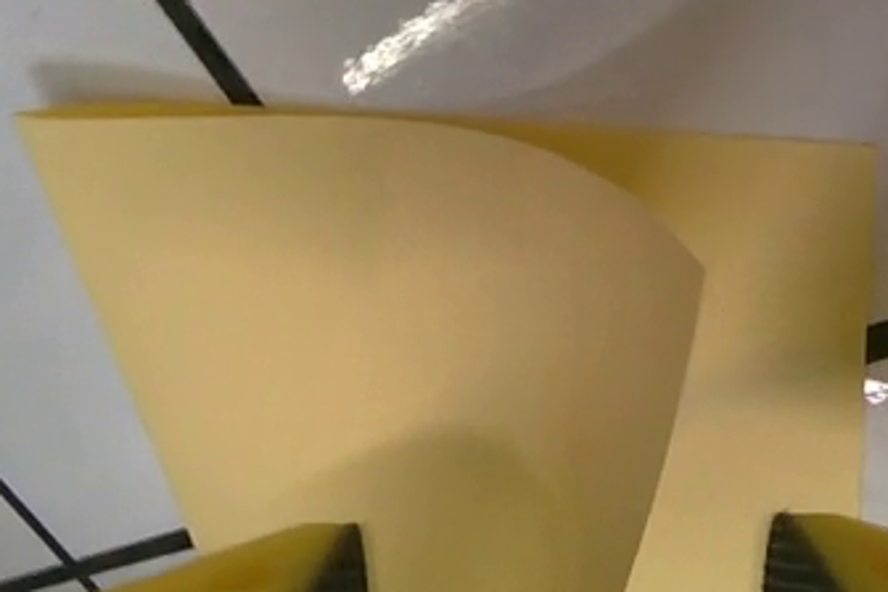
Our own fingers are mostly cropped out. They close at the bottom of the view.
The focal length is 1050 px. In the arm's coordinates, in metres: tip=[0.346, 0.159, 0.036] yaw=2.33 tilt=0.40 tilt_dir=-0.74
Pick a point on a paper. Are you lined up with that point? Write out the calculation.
Paper: pixel (413, 326)
Where the gripper would land: (648, 407)
Gap right in the image ≈ -0.028 m
Gap up in the image ≈ 0.004 m
Image right, in the arm's axes = (cos(yaw), sin(yaw)) = (cos(2.33), sin(2.33)) = (-0.688, 0.725)
Image up, in the arm's axes = (-sin(yaw), cos(yaw)) = (-0.725, -0.688)
Move = gap right × image right + gap up × image up = -0.028 × (-0.688, 0.725) + 0.004 × (-0.725, -0.688) = (0.016, -0.023) m
Goal = tip + move = (0.346, 0.159) + (0.016, -0.023) = (0.362, 0.136) m
Length of the move = √(0.016² + (-0.023)²) = 0.028 m
Lined up (within 0.02 m)? 0.028 ≥ 0.02, so no
